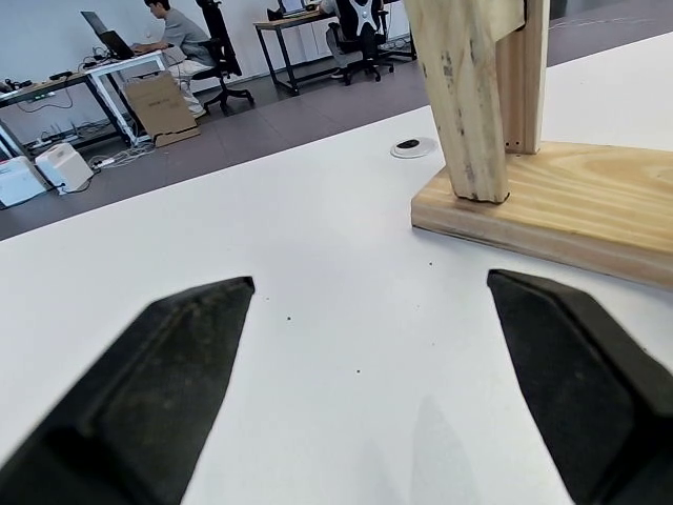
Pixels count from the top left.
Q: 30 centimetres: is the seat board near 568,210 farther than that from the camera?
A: No
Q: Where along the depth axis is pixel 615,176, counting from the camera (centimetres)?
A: About 23.3 centimetres
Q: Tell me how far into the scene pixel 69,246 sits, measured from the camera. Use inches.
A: About 13.8 inches
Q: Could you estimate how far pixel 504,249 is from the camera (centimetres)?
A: About 23.7 centimetres
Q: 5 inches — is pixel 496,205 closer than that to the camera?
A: No
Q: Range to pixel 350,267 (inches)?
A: About 9.9 inches
